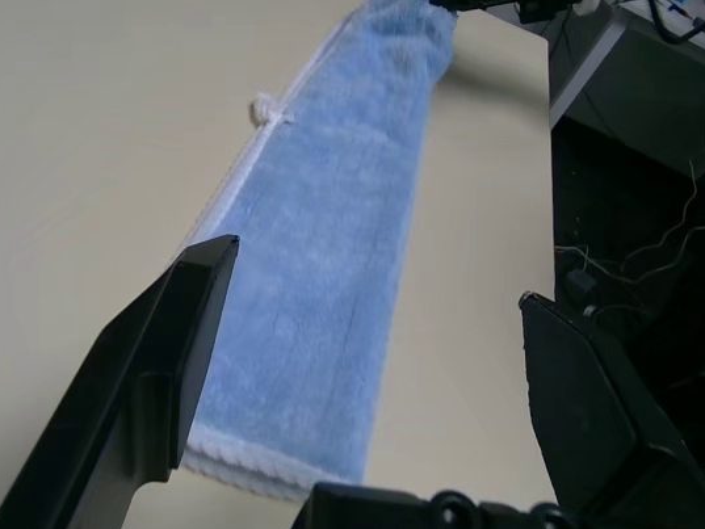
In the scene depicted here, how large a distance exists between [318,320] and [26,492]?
0.201 meters

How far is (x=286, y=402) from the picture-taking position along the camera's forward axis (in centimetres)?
22.9

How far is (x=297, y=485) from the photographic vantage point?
206 millimetres

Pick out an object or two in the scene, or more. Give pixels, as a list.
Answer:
- table [62, 108]
- towel [327, 226]

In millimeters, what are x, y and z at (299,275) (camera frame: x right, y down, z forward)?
(-27, 5, 272)

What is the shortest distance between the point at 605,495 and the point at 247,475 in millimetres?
153

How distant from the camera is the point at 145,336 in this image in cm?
8.1

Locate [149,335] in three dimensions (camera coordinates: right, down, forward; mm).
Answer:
(-32, 11, 81)

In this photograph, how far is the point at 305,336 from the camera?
25.1 centimetres

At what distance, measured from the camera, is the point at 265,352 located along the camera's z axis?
239 mm

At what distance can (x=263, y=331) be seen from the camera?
24.6 cm

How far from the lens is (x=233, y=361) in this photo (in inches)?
9.14

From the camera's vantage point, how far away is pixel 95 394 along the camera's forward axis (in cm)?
7.1
